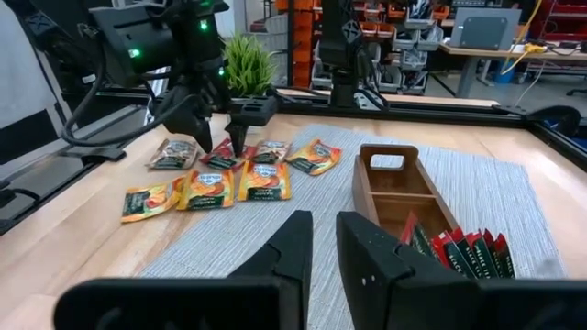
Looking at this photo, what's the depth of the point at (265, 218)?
340 mm
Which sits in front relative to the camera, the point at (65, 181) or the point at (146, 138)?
The point at (65, 181)
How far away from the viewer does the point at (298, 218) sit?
92 mm
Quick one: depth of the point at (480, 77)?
3515 mm
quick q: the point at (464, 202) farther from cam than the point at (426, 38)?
No
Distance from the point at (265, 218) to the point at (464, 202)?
250 mm
